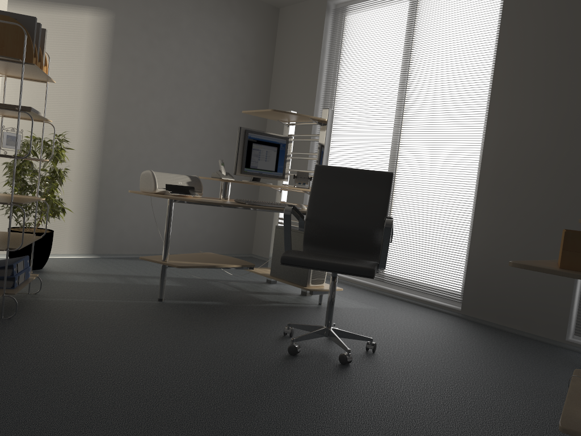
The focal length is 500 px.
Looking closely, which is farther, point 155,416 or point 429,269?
point 429,269

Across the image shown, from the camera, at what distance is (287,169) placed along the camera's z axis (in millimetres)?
4222

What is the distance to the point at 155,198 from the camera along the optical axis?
5230 millimetres

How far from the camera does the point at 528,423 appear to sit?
7.06 ft

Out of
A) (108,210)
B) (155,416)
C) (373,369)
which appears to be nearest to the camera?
(155,416)

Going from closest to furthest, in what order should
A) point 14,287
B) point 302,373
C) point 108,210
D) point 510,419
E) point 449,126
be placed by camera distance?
point 510,419 → point 302,373 → point 14,287 → point 449,126 → point 108,210

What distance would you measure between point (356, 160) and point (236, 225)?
165cm

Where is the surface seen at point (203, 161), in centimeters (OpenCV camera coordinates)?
(-96, -62, 556)

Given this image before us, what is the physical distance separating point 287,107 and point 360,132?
1.03m

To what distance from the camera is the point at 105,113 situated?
4781 millimetres

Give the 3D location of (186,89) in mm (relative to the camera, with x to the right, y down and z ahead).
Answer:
(-1100, -1352, 5316)

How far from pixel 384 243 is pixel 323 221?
0.50m

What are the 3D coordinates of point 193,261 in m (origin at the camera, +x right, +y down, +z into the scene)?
(-0.69, 0.31, 3.60)

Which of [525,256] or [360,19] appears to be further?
[360,19]

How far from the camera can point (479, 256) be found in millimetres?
3997

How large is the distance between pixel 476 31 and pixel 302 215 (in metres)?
2.58

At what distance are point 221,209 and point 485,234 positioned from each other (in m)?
2.97

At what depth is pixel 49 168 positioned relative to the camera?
4.51m

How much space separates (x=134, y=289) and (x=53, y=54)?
7.45ft

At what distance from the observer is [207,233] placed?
18.7 ft

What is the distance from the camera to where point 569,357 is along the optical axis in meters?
3.25

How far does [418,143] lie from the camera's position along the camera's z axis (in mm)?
4689

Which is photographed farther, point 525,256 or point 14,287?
point 525,256
